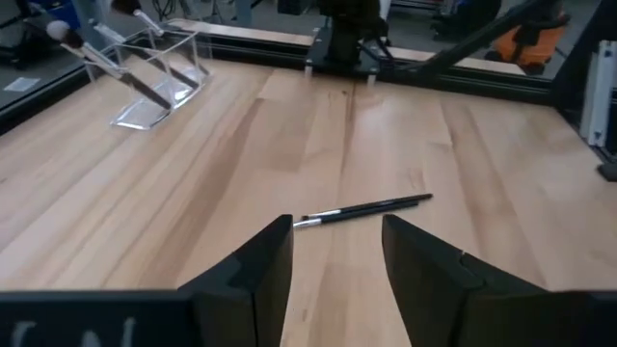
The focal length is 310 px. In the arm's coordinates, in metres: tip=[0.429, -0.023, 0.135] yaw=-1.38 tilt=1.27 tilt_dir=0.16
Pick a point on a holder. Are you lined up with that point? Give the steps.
Holder: pixel (150, 91)
Spot straight below the gripper: below the image
Offset right in the image ≈ -0.198 m
Offset up in the image ≈ 0.291 m
Image right, in the arm's axes = (cos(yaw), sin(yaw)) = (cos(-1.38), sin(-1.38)) = (0.190, -0.982)
Image up, in the arm's axes = (-sin(yaw), cos(yaw)) = (0.982, 0.190)
Move = offset right × image right + offset up × image up = -0.198 × (0.190, -0.982) + 0.291 × (0.982, 0.190) = (0.248, 0.250) m
Target = tip + move = (0.429, -0.023) + (0.248, 0.250) = (0.677, 0.227) m
Length of the move = √(0.248² + 0.250²) = 0.352 m
Lined up (within 0.02 m)? 0.352 ≥ 0.02, so no
